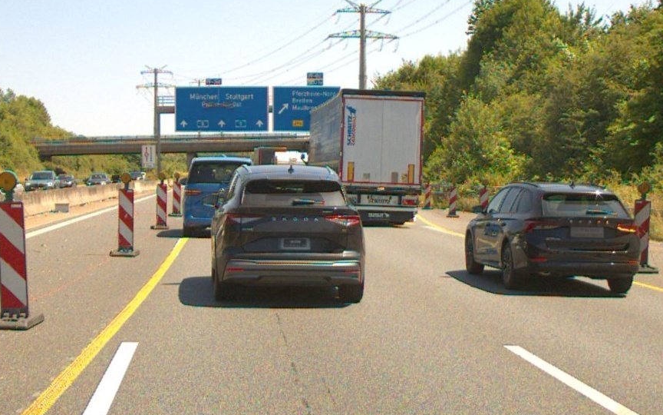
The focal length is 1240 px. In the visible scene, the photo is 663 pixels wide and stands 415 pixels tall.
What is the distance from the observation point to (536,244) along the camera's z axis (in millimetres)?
16305

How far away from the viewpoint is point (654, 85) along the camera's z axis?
154ft

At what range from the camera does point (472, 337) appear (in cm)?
1211

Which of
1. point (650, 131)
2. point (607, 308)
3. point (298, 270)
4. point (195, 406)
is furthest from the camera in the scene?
point (650, 131)

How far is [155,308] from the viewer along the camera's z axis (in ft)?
45.9

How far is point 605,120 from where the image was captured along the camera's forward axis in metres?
53.8

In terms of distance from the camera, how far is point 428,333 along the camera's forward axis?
12.2 metres

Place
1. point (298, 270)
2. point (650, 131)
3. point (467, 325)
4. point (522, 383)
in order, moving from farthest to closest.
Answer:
point (650, 131)
point (298, 270)
point (467, 325)
point (522, 383)

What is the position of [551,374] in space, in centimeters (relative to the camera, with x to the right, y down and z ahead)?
(174, 126, 994)

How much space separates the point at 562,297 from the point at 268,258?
439 centimetres

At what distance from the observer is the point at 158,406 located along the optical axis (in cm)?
824

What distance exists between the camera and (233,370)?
9.91 meters

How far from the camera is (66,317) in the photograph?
1277cm

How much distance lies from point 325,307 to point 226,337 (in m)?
2.88

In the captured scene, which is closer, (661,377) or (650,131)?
(661,377)

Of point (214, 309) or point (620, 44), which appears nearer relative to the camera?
point (214, 309)

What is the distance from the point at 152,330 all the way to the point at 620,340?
4550 millimetres

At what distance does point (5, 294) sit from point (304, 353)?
3.40 meters

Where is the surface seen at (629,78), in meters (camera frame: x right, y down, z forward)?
(12.84, -5.33, 53.92)

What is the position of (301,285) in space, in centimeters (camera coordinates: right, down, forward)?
(-35, 85, 1422)

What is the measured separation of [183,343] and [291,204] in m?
3.13

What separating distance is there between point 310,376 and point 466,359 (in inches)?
66.8
